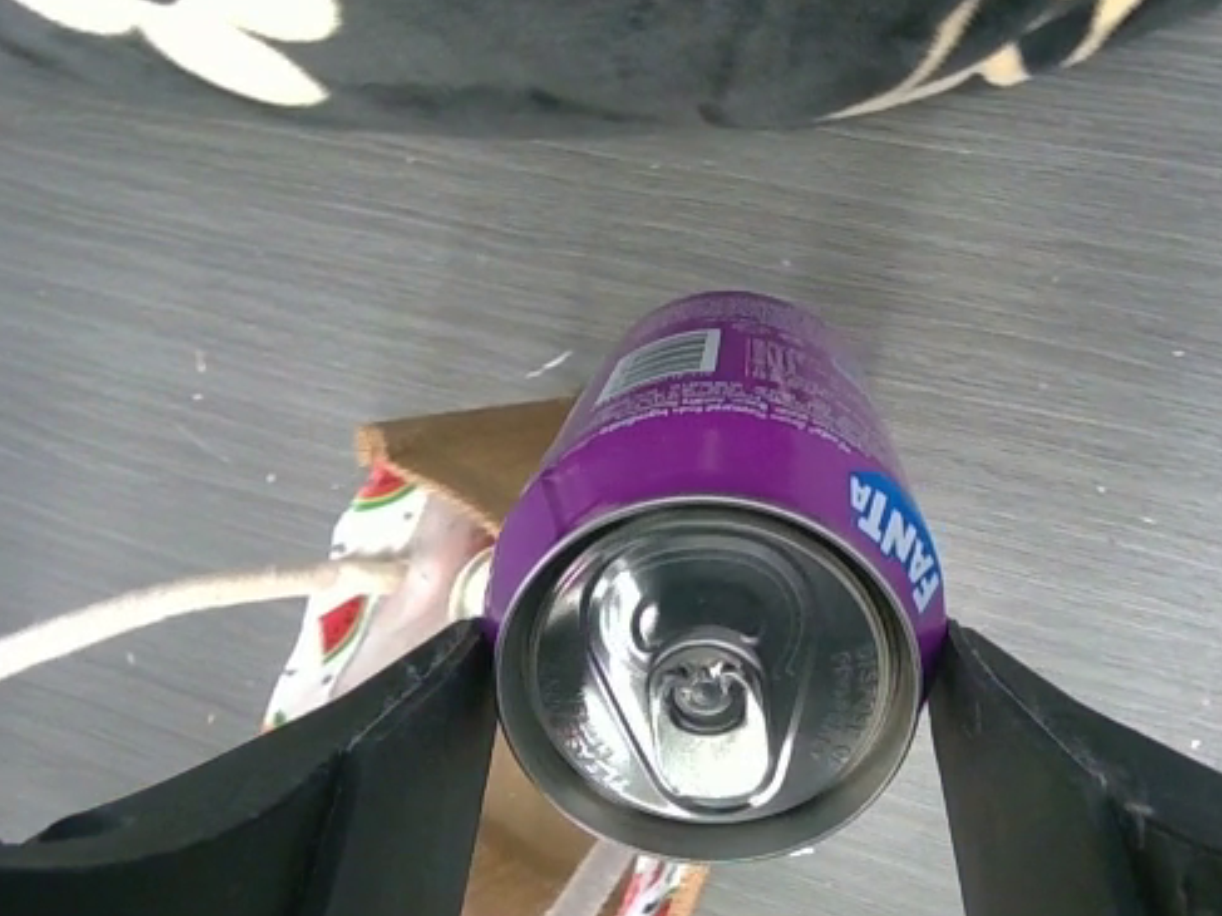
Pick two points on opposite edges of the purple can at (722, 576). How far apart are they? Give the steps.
Actual span ≈ 5.8 cm
Opposite edges: (489, 605), (935, 551)
Span in pixels = √((935 − 489)² + (605 − 551)²) = 449 px
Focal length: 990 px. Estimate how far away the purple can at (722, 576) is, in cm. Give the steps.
Distance = focal length × actual span / span in pixels = 990 × 5.8 / 449 = 12.8 cm
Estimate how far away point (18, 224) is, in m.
0.496
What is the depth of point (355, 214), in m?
0.446
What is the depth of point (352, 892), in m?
0.090
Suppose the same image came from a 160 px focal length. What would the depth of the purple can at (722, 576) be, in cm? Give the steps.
Distance = focal length × actual span / span in pixels = 160 × 5.8 / 449 = 2.1 cm
